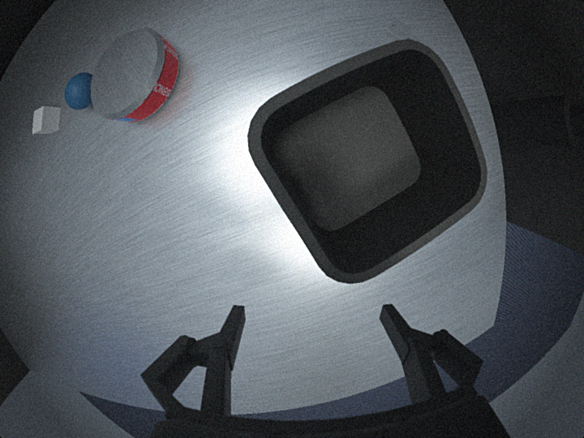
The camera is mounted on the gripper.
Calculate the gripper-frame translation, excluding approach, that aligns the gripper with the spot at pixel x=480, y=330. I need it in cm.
Approximately 28 centimetres to the right and 15 centimetres down.
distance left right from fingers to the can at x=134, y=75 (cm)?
Probably 13 centimetres to the left.
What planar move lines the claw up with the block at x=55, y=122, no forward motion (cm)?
Move 30 centimetres to the left and 15 centimetres up.
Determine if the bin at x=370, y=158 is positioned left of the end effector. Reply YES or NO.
NO
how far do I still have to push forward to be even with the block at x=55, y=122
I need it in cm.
Roughly 8 centimetres ahead of the tips.
